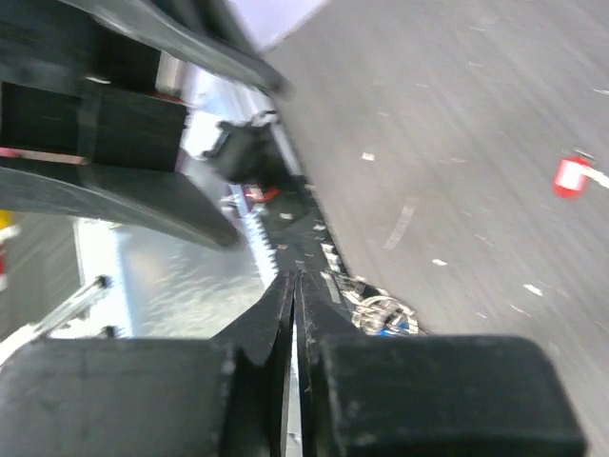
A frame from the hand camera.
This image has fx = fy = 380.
What distance is the red tag at <569, 180> from the camera at?
A. 42 cm
B. 21 cm
C. 11 cm
A
How far does the red tag at <569, 180> sit to either side of the jaws?
A. 31 cm to the left
B. 31 cm to the right
B
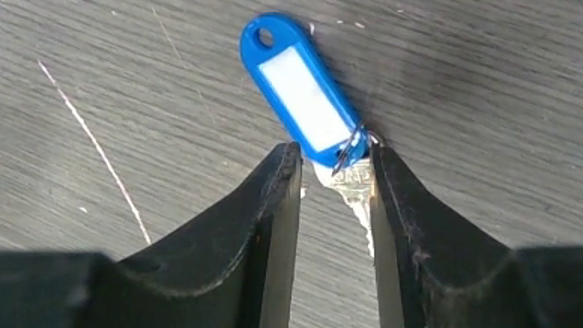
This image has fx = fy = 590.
What distance is the blue tag at <278, 54> from the camera at?
A. 66 cm
B. 16 cm
C. 26 cm
D. 41 cm
B
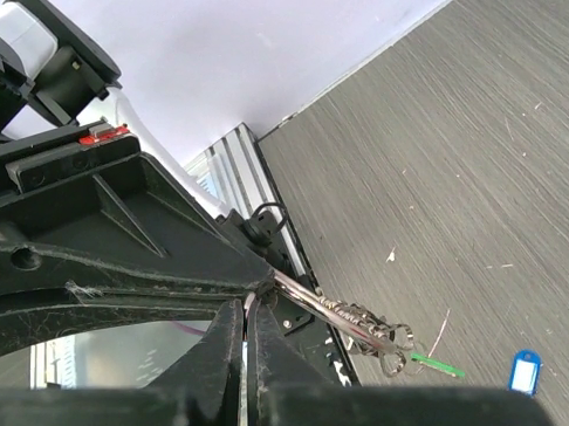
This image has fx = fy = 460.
What distance is the blue-tagged key at <525, 370> from the camera at?
A. 12 cm
B. 23 cm
C. 6 cm
D. 44 cm
D
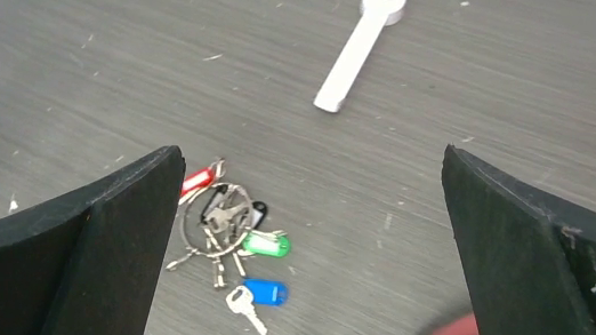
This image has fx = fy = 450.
What distance is the blue-tagged key at <268, 293> from the camera at?
A. 23 cm
B. 45 cm
B
